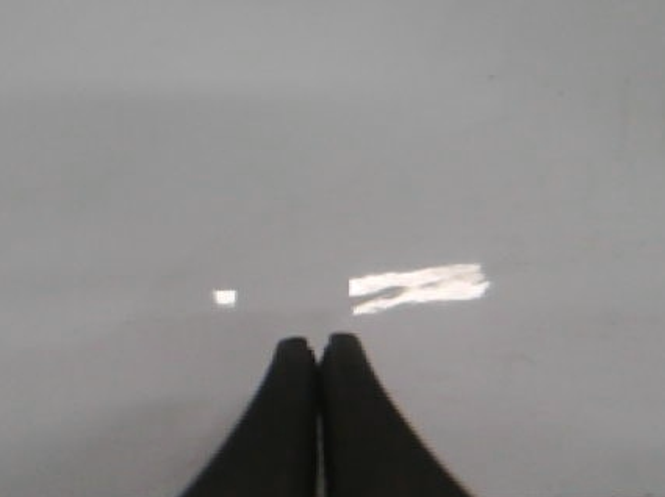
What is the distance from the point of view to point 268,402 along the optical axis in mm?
94

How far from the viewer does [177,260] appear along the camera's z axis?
0.162m

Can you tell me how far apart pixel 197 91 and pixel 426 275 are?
62 mm

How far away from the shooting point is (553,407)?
0.166 m

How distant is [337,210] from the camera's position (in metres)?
0.161

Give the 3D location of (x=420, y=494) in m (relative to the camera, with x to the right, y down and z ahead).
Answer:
(0.008, 0.023, 0.075)

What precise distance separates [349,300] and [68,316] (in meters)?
0.059

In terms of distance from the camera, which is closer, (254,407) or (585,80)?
(254,407)

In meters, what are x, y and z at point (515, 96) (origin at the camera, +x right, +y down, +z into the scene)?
(0.038, -0.032, 0.159)

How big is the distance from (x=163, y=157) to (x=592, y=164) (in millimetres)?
90

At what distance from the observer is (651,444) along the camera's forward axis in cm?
16.7

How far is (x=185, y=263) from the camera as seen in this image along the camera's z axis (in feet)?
0.532

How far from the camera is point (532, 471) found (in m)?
0.168

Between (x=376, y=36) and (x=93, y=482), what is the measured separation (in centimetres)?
11.0

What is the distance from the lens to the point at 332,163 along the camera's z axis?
0.524 ft

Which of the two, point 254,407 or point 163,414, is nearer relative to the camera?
point 254,407

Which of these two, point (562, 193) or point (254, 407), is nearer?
point (254, 407)

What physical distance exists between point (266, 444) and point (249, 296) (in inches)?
3.15

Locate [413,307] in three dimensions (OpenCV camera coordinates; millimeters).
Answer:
(17, 12, 164)

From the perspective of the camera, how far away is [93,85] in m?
0.156
